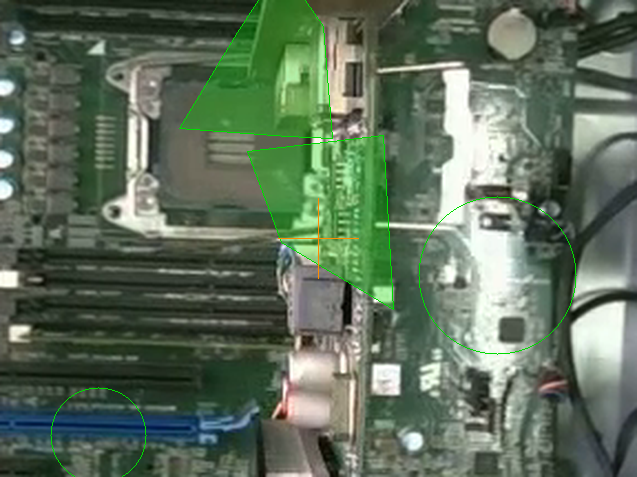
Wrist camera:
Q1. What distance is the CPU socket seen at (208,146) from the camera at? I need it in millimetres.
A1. 355 mm

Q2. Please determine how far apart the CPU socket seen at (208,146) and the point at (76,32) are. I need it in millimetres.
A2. 71 mm

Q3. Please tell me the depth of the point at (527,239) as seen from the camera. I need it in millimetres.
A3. 372 mm

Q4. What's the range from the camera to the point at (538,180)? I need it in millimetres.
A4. 373 mm

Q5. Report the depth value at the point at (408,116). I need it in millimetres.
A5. 366 mm

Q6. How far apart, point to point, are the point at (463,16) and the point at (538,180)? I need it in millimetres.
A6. 75 mm

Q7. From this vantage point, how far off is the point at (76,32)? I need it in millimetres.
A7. 349 mm

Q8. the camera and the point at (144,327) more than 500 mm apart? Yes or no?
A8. no

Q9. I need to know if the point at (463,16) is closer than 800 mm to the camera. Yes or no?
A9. yes

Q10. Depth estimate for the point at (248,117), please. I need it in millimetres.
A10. 357 mm

